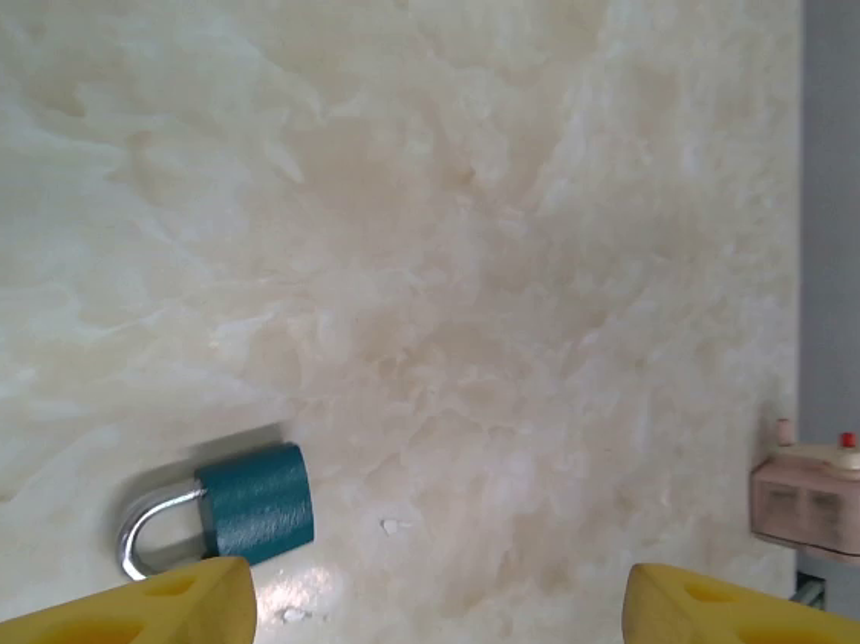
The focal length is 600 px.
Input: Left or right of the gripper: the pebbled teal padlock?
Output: left
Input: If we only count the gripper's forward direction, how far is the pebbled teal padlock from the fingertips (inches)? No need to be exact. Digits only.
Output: 4
